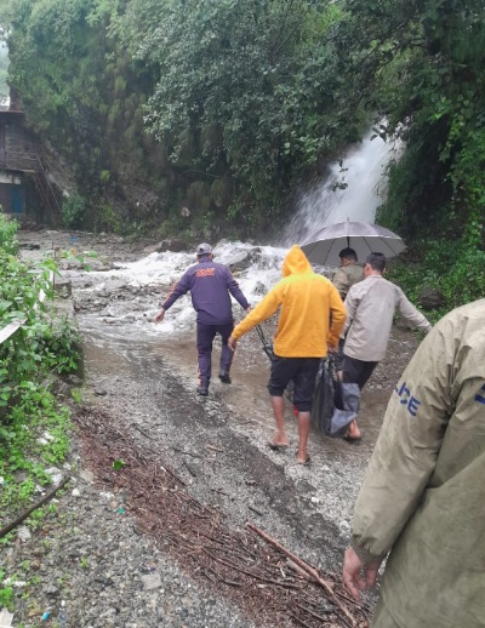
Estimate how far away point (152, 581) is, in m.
2.79
